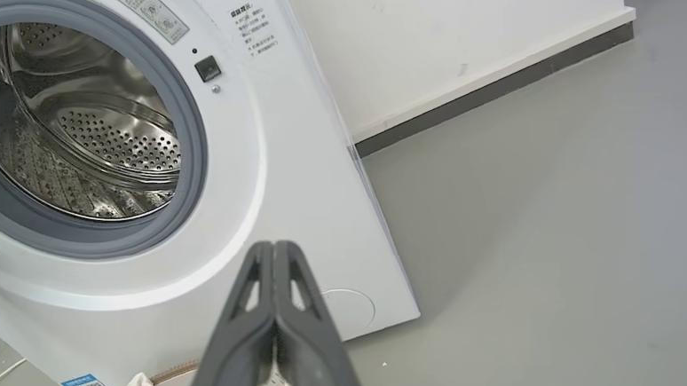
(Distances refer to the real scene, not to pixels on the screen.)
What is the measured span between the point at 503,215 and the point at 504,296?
187 mm

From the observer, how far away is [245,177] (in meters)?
0.527

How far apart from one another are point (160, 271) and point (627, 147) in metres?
0.816

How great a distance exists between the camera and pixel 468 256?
2.580 feet

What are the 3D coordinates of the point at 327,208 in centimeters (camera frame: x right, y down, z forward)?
(-2.1, 2.0, 54.7)

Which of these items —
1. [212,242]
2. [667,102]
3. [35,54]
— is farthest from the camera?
[667,102]

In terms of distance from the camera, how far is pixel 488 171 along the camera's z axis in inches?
37.36

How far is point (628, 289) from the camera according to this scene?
63.5cm

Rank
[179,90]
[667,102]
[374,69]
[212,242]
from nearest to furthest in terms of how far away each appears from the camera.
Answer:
[179,90], [212,242], [667,102], [374,69]

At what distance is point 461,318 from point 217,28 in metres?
0.530

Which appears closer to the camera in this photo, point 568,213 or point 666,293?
point 666,293

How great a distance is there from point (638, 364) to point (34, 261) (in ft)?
2.579

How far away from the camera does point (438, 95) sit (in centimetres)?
113.5

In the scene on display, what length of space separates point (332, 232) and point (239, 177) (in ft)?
0.454

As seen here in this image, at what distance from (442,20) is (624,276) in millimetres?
651

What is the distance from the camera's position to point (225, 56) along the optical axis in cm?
45.4

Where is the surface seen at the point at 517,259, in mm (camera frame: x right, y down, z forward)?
(270, 107, 743)

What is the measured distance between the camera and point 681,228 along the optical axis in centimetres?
68.4

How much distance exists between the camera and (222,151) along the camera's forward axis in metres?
0.508

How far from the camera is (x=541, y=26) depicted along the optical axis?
1.084m

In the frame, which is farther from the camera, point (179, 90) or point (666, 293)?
point (666, 293)

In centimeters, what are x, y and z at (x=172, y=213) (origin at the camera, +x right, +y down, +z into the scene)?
(-22.0, 2.5, 53.9)
